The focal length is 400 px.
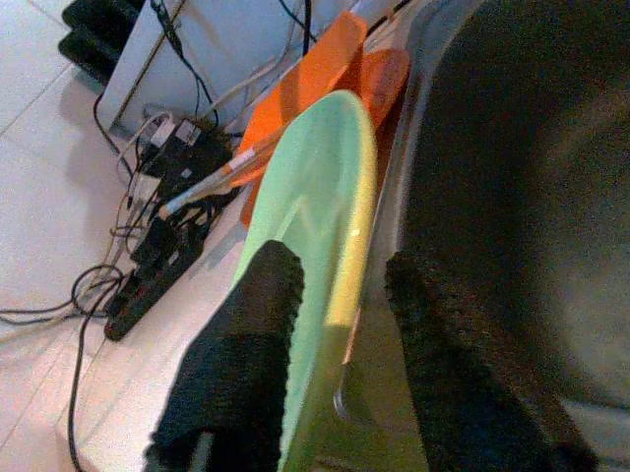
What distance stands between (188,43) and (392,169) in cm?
43.9

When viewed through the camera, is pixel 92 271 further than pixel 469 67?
Yes

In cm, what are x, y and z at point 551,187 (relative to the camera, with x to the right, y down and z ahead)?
(22.1, -4.2, 36.5)

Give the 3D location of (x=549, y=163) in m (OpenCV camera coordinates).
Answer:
(0.224, -0.065, 0.372)

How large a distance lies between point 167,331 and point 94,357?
11.01 inches

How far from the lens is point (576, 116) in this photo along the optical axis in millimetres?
366

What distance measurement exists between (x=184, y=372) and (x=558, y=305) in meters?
0.33

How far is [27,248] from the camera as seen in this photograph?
66.6cm

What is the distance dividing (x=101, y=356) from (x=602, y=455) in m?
0.69

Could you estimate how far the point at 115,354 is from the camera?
1.933 feet

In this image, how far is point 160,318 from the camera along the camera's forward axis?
1.724 feet

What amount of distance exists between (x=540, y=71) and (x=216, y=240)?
1.331 ft

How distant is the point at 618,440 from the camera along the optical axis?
0.362 feet

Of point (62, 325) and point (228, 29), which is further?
point (62, 325)

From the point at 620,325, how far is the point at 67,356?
745mm

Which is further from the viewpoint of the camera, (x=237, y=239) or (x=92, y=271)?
(x=92, y=271)

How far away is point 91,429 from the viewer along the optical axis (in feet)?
1.62

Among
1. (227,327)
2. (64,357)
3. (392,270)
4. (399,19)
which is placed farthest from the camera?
(64,357)

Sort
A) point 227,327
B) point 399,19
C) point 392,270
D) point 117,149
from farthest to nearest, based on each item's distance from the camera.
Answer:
1. point 117,149
2. point 399,19
3. point 392,270
4. point 227,327

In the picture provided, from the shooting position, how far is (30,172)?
27.49 inches

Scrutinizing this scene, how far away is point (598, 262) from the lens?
1.019 feet

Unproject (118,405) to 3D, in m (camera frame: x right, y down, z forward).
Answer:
(-0.232, 0.206, 0.466)

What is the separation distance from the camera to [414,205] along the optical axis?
0.27 meters
